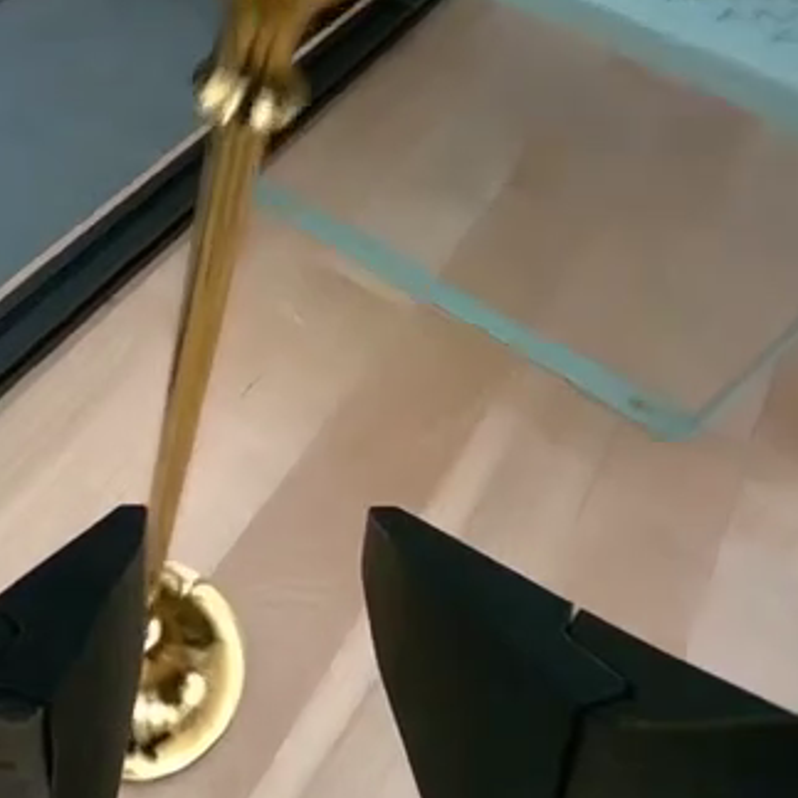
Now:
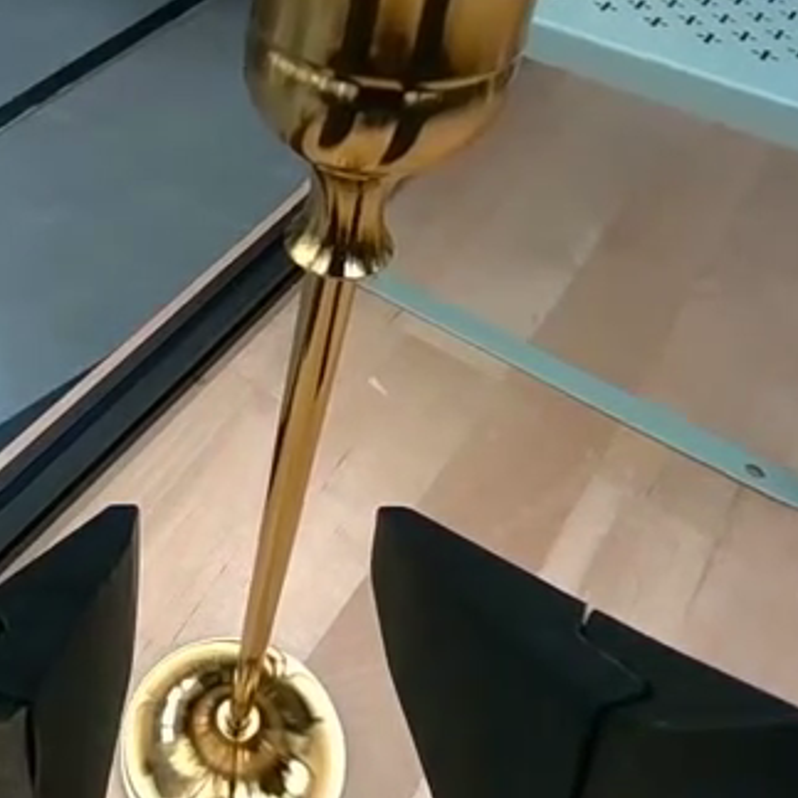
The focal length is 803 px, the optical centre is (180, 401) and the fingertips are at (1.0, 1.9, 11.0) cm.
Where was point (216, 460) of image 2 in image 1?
[126, 380]
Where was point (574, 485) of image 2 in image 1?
[471, 415]
